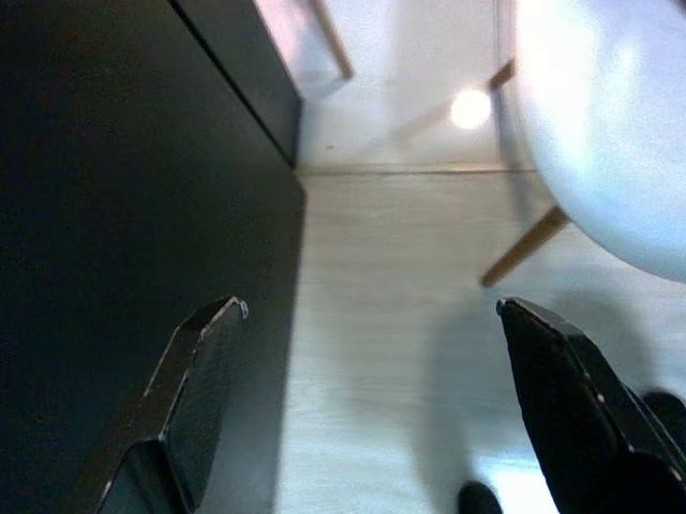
Can you tell how far the spot at (x=337, y=212) is from the camera?
(a) 83.9 cm
(b) 132.5 cm

a

What's the spatial distance between the spot at (x=628, y=47) and the spot at (x=173, y=479)?
(a) 76.8 cm
(b) 45.7 cm

b

Depth estimate for the spot at (x=668, y=367), please.
(a) 115.9 cm
(b) 64.3 cm

b

Taking depth into account, what's the distance between the spot at (x=658, y=182) and the spot at (x=145, y=398)?
(a) 38.3 cm
(b) 22.5 cm

a

